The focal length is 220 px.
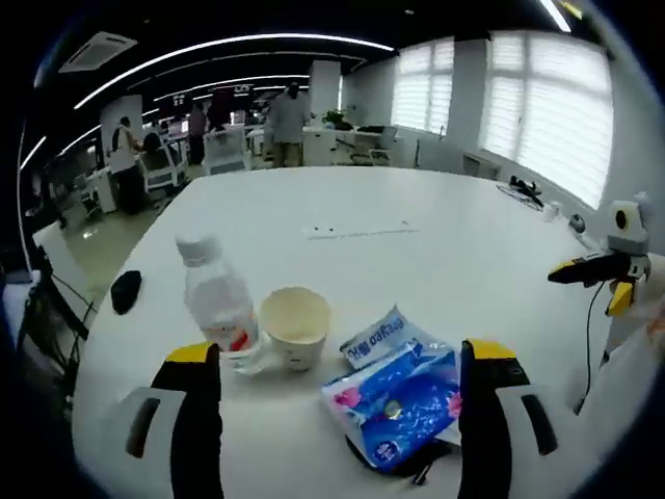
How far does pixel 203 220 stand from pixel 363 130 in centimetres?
342.5

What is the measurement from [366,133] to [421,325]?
10.979ft

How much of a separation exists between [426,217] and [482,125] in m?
2.65

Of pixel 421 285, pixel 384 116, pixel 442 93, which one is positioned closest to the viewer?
pixel 421 285

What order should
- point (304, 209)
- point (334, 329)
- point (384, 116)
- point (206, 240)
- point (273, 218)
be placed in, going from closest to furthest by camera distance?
point (206, 240) < point (334, 329) < point (273, 218) < point (304, 209) < point (384, 116)

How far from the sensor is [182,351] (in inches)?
2.95

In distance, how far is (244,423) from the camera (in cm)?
15.9

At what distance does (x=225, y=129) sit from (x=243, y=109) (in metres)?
1.01

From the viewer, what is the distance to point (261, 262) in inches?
15.02

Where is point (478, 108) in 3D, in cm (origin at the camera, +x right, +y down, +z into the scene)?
(182.8, -184.3, 203.5)

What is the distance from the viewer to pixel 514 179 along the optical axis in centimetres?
127.5

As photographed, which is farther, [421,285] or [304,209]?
[304,209]

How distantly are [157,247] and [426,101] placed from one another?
4.04 m

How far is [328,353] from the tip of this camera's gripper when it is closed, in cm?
14.7

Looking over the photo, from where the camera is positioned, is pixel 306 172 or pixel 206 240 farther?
pixel 306 172

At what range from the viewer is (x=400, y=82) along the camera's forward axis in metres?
3.36

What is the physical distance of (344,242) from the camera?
1.480 feet

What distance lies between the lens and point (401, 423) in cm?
14.5

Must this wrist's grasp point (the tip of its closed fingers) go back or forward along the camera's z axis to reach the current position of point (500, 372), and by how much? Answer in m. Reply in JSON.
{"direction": "back", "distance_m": 0.066}

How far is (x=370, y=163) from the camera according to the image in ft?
9.08

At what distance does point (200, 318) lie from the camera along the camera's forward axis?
139mm

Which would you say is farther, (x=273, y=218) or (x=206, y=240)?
(x=273, y=218)

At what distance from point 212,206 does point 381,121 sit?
187.39 inches

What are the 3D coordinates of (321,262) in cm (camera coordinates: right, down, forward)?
(-3.3, 2.6, 39.4)

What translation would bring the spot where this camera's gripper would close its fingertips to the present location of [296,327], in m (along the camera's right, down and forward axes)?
(-0.037, 0.022, 0.063)

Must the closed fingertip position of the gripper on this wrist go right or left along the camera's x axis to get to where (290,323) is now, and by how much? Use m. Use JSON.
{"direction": "left", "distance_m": 0.043}

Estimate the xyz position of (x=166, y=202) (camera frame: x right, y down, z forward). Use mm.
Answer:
(-2230, -591, 2131)
